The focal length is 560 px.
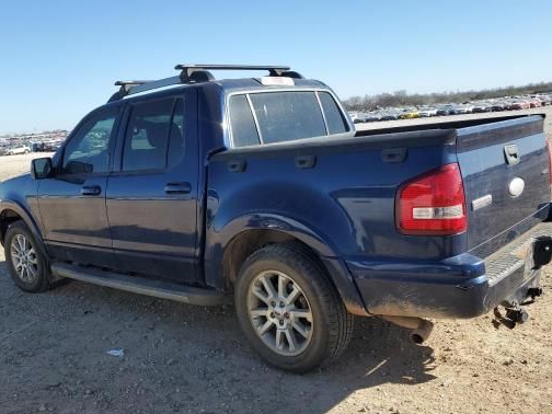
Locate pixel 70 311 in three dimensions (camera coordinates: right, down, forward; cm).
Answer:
(-200, 102, 541)

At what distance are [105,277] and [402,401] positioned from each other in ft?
9.49

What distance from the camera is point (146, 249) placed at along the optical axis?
15.2 feet

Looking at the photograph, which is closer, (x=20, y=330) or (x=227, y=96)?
(x=227, y=96)

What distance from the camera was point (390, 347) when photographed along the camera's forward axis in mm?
4071

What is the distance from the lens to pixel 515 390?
3.37m

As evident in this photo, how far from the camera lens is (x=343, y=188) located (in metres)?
3.29

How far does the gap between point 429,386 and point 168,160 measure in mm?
2527

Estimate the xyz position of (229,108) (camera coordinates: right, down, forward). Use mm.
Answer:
(-349, -735, 4215)

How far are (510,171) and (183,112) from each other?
7.88ft

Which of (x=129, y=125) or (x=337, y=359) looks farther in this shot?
(x=129, y=125)

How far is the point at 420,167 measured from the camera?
3.01 meters

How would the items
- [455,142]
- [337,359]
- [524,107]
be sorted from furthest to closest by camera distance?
[524,107], [337,359], [455,142]

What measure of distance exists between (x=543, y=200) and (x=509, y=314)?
0.99 m

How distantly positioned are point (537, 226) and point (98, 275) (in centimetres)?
374

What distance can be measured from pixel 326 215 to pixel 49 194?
338 cm

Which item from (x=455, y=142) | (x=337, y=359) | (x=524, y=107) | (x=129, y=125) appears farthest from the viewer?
(x=524, y=107)

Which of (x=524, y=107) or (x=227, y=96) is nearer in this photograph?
(x=227, y=96)

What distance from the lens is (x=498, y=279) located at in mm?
3122

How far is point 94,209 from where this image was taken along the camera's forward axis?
5.06m

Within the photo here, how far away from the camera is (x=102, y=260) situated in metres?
5.15

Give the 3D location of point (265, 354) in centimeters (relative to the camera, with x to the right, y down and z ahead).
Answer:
(-7, 104, 390)

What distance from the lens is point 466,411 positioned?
10.5ft
